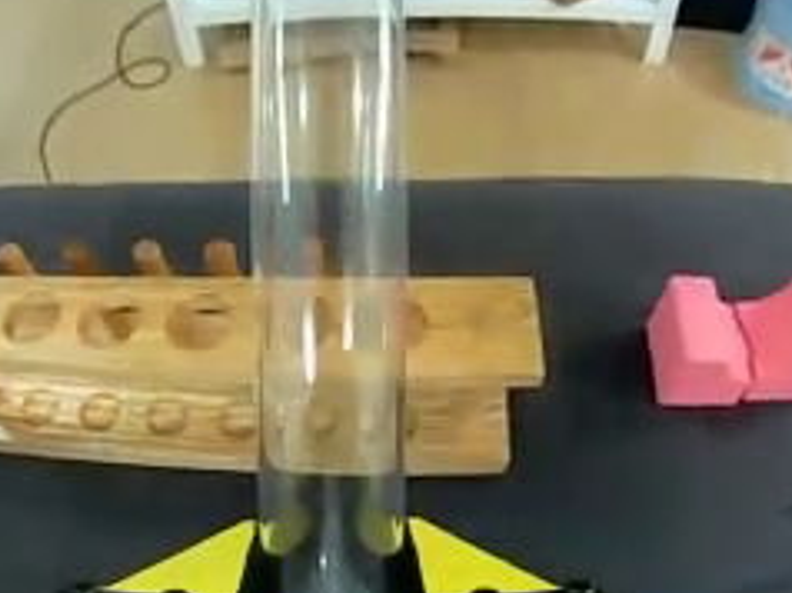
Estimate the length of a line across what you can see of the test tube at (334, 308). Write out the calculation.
Real size ~ 1.9 cm
Edge pixels: (257, 308), (400, 308)
Apparent size = 400 - 257 = 143 px
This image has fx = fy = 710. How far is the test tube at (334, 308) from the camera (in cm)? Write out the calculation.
Depth = focal length * real size / apparent size = 710 * 1.9 / 143 = 9.4 cm
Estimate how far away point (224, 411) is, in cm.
27.3
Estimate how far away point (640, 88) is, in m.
1.516
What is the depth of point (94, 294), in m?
0.223
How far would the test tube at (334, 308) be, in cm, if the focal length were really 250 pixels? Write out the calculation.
Depth = focal length * real size / apparent size = 250 * 1.9 / 143 = 3.3 cm
